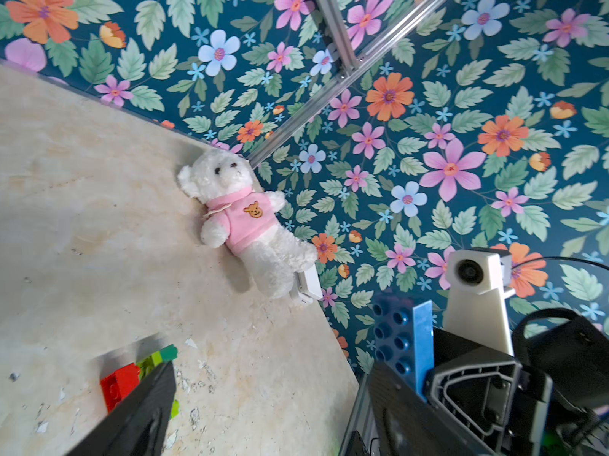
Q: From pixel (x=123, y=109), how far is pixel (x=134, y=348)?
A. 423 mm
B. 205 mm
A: A.
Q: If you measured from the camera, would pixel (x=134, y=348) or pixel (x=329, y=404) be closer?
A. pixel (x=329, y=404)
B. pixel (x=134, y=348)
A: B.
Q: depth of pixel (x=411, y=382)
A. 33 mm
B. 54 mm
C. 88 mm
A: C.
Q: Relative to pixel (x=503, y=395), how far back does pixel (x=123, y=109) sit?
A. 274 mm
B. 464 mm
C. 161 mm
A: A.
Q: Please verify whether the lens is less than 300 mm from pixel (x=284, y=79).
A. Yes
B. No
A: B.
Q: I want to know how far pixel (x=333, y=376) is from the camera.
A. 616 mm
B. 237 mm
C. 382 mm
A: A.
